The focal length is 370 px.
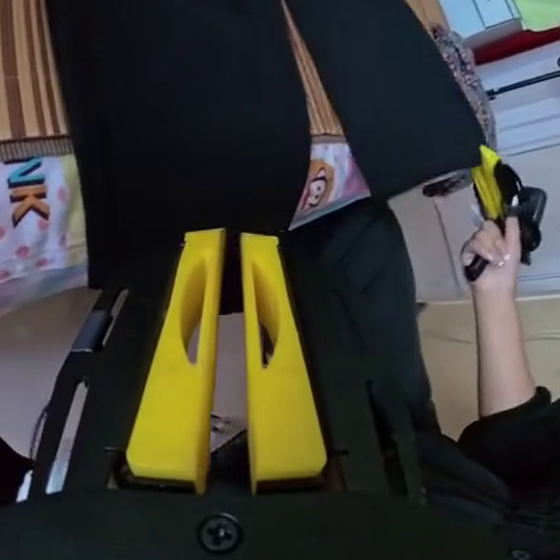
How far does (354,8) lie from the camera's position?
1.235ft

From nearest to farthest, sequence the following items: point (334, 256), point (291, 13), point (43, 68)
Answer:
point (43, 68) < point (291, 13) < point (334, 256)

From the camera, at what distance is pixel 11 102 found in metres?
0.163

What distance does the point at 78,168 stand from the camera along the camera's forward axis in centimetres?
19.6

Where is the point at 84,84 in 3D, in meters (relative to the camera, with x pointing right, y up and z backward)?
(-0.123, 0.123, -0.193)

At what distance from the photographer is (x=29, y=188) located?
0.589ft

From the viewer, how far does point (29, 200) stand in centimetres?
18.2

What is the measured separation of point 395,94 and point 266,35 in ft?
0.607

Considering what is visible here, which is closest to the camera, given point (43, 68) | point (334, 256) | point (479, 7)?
point (43, 68)

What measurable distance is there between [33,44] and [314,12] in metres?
0.327

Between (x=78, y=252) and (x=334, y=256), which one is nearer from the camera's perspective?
(x=78, y=252)

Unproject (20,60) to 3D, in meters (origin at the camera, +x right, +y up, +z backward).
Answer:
(-0.156, 0.132, -0.165)

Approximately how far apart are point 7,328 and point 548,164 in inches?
101.83

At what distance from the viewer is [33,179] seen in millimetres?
180

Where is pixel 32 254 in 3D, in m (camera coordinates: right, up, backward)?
(-0.153, 0.013, -0.198)

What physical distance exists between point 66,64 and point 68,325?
735mm

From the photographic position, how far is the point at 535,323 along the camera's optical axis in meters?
1.288

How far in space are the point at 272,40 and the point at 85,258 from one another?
26.0 cm

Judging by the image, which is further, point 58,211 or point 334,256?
point 334,256

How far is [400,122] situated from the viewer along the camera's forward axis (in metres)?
0.415

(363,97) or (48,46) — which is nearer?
(48,46)

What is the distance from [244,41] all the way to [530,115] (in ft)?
7.492

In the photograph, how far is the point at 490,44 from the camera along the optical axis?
1693 millimetres
